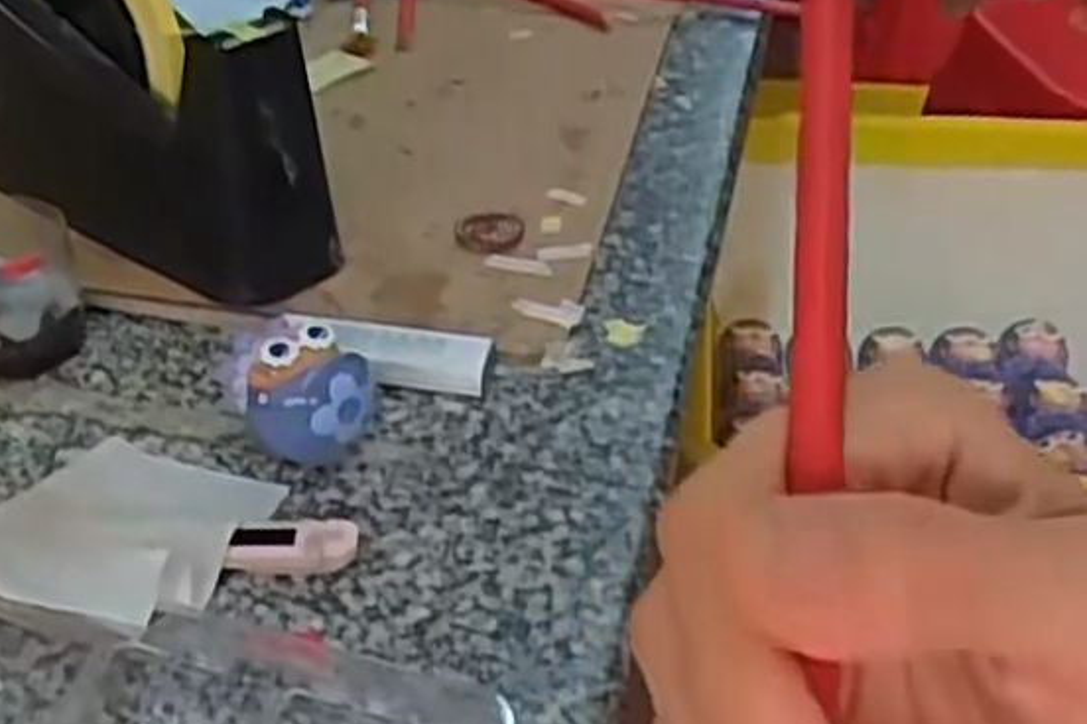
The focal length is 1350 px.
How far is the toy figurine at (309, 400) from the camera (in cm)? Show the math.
Edge pixels: (303, 320), (303, 465)
Real size ≈ 4.8 cm
Apparent size = 465 − 320 = 145 px
Distance = focal length × real size ÷ apparent size = 1350 × 4.8 ÷ 145 = 44.7 cm
